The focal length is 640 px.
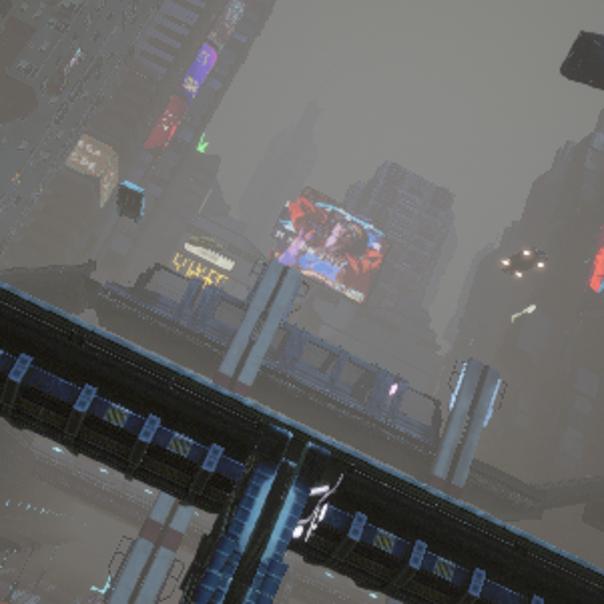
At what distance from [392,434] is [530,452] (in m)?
47.0

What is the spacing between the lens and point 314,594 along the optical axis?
5869cm

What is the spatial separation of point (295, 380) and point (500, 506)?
16.3 m

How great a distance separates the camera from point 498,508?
42.5m

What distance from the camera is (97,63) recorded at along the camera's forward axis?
69799 millimetres

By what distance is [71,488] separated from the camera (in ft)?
186

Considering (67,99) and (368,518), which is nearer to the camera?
(368,518)

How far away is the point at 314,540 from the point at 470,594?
3.25 m

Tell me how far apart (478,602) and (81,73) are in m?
66.9

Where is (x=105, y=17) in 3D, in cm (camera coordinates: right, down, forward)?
(-2110, -2965, 6984)

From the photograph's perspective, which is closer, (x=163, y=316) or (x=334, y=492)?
(x=334, y=492)

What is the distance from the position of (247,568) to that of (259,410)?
14.3ft

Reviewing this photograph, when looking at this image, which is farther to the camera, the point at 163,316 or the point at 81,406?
the point at 163,316

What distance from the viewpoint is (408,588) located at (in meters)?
12.7

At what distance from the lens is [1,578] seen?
60.3 meters

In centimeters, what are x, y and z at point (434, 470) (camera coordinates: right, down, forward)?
(775, 1023, 3806)

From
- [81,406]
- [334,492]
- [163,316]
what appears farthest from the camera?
[163,316]

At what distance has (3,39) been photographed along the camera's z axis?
212 ft

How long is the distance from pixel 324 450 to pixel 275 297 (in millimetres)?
26658

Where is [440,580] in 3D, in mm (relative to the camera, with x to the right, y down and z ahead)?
(2765, 5701, 12723)

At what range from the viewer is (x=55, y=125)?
66099 mm

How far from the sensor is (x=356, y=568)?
503 inches

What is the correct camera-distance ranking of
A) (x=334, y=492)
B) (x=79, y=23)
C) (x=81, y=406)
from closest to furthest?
(x=81, y=406)
(x=334, y=492)
(x=79, y=23)
